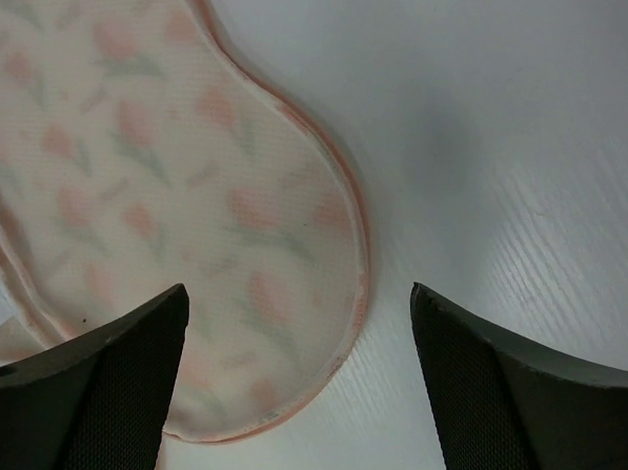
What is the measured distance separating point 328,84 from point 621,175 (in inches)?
4.89

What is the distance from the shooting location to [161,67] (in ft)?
0.692

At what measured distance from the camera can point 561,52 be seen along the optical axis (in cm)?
16.2

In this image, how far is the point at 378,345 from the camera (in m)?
0.196

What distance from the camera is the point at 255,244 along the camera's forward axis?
20.7cm

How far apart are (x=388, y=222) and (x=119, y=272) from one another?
0.156 m

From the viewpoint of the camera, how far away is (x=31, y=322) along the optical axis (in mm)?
253

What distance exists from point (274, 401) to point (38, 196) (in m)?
0.186

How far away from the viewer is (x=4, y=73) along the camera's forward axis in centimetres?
24.1

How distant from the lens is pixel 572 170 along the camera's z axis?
0.542 ft

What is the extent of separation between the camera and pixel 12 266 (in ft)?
0.838

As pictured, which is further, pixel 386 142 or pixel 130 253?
pixel 130 253

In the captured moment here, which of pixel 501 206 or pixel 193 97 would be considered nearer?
pixel 501 206

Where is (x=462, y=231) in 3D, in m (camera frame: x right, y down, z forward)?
(0.064, -0.001, 0.179)

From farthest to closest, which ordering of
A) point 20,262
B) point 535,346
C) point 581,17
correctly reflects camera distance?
point 20,262, point 581,17, point 535,346

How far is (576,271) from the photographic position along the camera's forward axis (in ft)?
0.554

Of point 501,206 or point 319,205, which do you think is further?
point 319,205

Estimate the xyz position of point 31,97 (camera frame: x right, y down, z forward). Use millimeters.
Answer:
(-168, -82, 237)

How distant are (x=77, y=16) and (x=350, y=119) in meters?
0.167

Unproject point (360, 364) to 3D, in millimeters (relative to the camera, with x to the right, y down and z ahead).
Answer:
(22, 63, 199)

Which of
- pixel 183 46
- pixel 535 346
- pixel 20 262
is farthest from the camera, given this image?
pixel 20 262

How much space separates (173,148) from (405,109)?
119mm

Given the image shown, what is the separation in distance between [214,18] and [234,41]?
0.053ft
